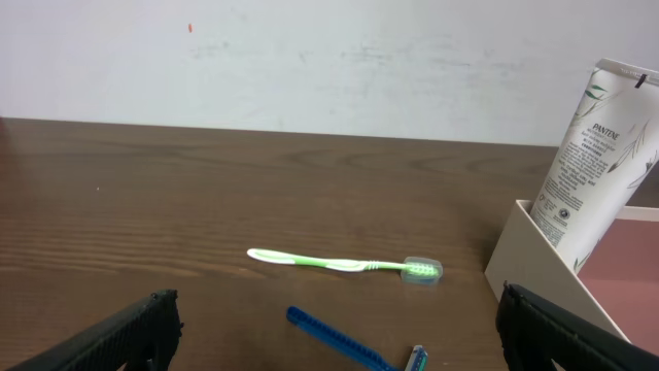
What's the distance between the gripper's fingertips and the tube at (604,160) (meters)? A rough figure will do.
Close to 0.22 meters.
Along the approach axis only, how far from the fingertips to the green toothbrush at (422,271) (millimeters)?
177 millimeters along the approach axis.
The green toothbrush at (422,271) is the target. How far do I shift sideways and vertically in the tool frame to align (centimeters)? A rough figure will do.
Shift 9 centimeters right and 14 centimeters down.
